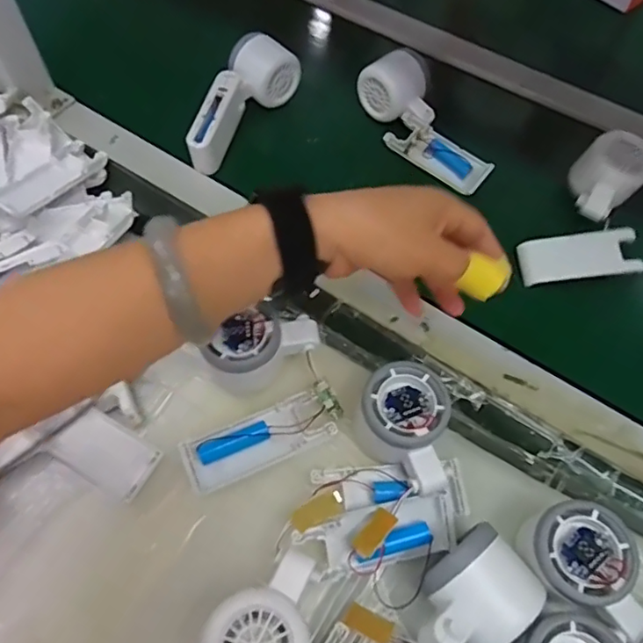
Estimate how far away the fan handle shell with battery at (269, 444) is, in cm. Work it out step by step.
Endpoints: (186, 472), (334, 406)
Physical span ~ 11.3 cm
Span in pixels = sqrt((334 - 186)**2 + (472 - 406)**2) = 162 px
Focal length ~ 560 px
Depth = focal length * physical span / span in pixels = 560 * 11.3 / 162 = 39.1 cm
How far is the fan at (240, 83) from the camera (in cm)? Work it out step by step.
Endpoints: (280, 43), (201, 173)
Physical span ~ 15.1 cm
Span in pixels = sqrt((280 - 201)**2 + (173 - 43)**2) = 152 px
Depth = focal length * physical span / span in pixels = 560 * 15.1 / 152 = 55.6 cm
